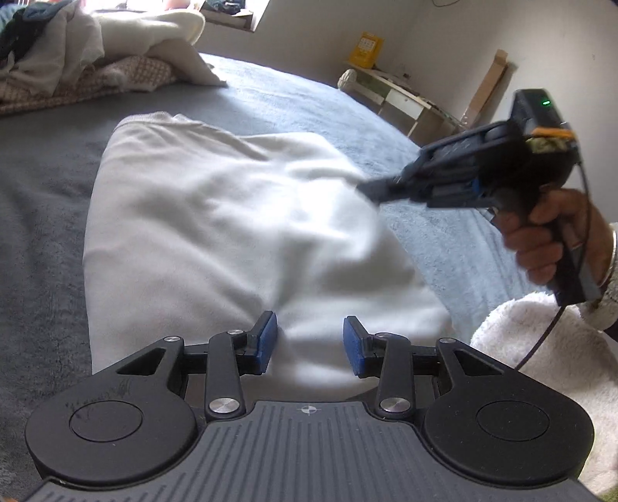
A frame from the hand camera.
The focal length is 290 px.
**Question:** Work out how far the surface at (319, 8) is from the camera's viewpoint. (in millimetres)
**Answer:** 1344 mm

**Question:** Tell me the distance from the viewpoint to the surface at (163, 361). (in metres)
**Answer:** 0.075 m

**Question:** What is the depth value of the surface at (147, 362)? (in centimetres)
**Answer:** 7.9 cm

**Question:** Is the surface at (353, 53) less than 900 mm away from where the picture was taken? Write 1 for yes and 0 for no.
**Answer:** 0

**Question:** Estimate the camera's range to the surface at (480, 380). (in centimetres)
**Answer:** 6.5 cm

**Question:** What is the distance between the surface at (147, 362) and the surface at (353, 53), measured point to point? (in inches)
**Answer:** 84.0 in

